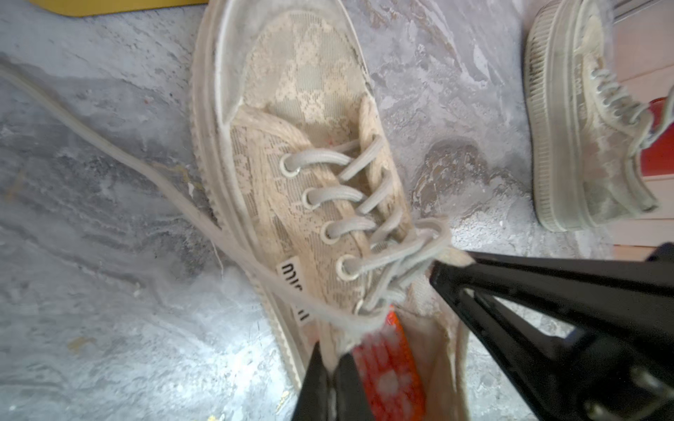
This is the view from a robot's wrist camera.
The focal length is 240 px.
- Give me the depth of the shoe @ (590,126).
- 24.4 centimeters
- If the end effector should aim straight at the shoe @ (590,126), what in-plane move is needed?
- 27.0 centimeters right and 5.5 centimeters up
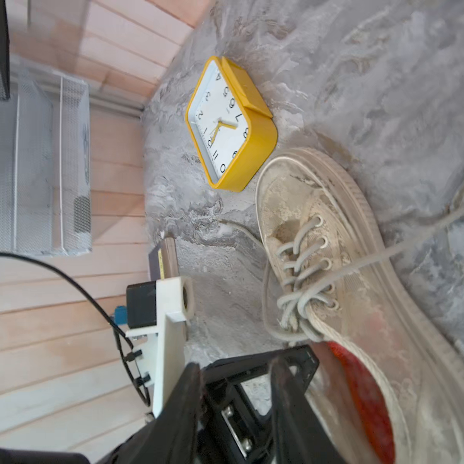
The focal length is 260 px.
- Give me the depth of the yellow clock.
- 32.9 centimeters
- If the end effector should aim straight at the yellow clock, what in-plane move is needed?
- 1.5 centimeters left and 6.1 centimeters up
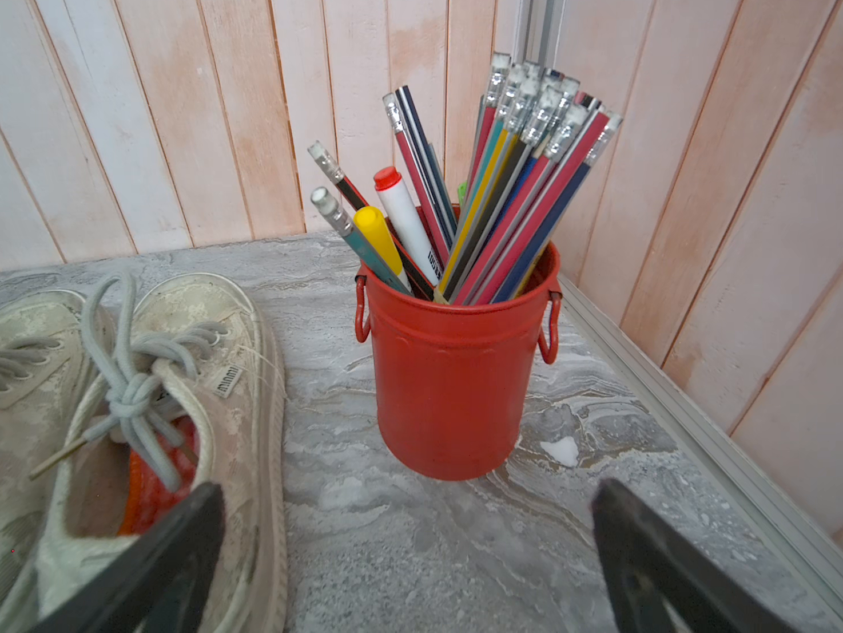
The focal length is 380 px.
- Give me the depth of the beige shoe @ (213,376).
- 20.1 centimeters
